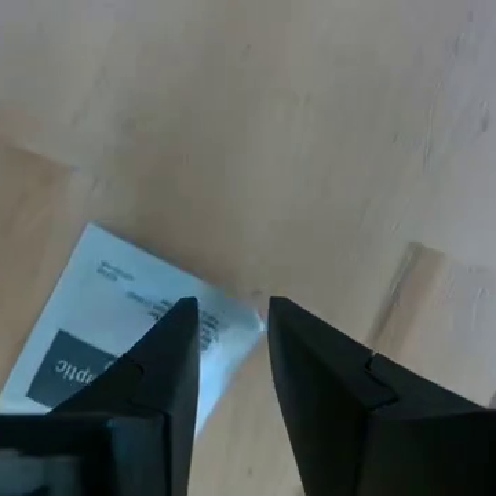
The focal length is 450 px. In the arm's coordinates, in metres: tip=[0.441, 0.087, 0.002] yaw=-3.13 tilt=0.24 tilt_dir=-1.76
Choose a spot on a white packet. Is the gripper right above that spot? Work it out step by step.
White packet: at (106, 331)
Where the gripper would land: (239, 314)
Offset right in the image ≈ -0.034 m
Offset up in the image ≈ -0.004 m
Image right, in the arm's axes = (cos(yaw), sin(yaw)) = (cos(-3.13), sin(-3.13)) = (-1.000, -0.012)
Image up, in the arm's axes = (-sin(yaw), cos(yaw)) = (0.012, -1.000)
Move = offset right · image right + offset up · image up = -0.034 · (-1.000, -0.012) + (-0.004) · (0.012, -1.000) = (0.034, 0.004) m
New position = tip + move = (0.441, 0.087) + (0.034, 0.004) = (0.475, 0.091) m
Length of the move = √(0.034² + 0.004²) = 0.034 m
Lined up (within 0.02 m)? 0.034 ≥ 0.02, so no
